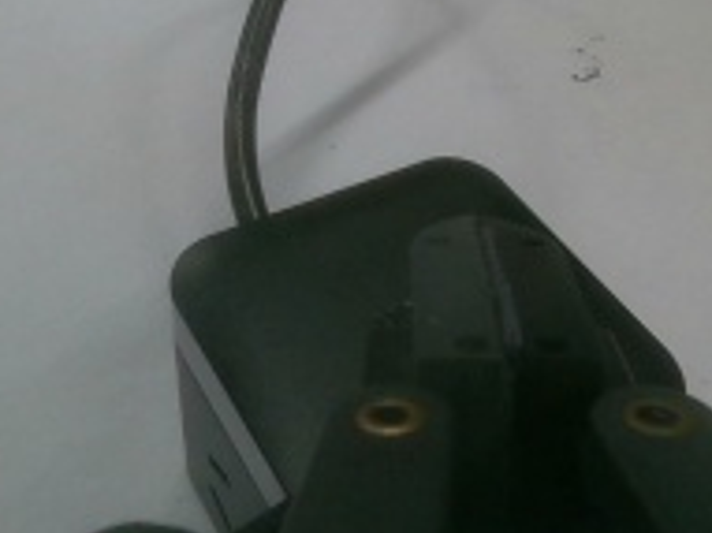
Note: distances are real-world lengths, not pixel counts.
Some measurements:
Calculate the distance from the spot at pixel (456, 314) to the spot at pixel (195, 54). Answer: About 186mm apart.
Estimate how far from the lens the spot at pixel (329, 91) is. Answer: Estimated at 243mm.
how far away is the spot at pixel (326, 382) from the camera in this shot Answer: Roughly 103mm.
